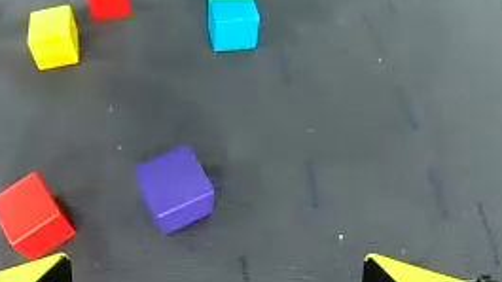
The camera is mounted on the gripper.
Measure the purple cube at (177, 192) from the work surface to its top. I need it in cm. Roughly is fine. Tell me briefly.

It's 3 cm tall.

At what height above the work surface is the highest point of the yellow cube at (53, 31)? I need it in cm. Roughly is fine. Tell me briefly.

Its top is 3 cm up.

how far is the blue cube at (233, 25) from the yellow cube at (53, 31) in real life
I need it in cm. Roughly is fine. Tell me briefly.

~12 cm

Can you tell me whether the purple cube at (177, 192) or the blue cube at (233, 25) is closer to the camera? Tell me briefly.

The purple cube is closest.

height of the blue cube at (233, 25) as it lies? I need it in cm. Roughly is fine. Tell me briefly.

It's 3 cm tall.

